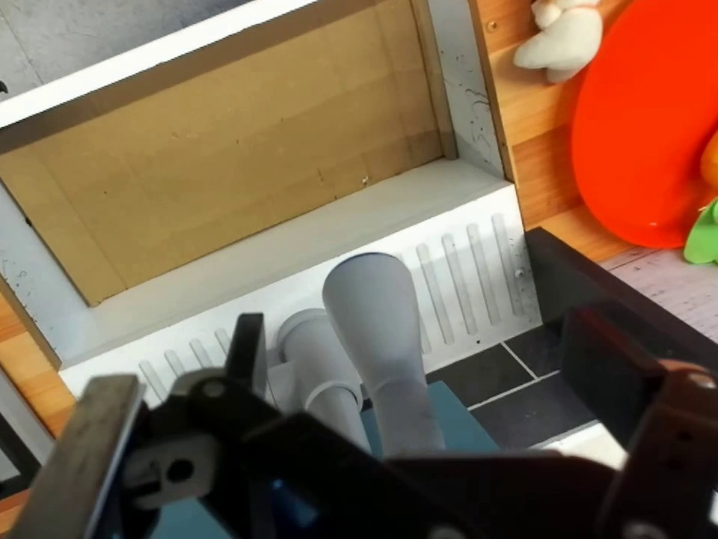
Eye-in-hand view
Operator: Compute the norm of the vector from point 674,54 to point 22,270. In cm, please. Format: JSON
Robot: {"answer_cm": 43.3}
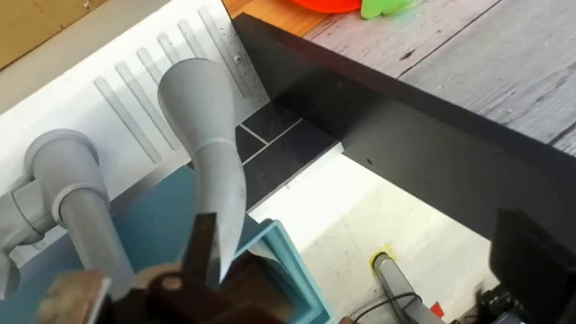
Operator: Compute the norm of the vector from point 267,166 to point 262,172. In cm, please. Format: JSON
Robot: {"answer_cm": 0.6}
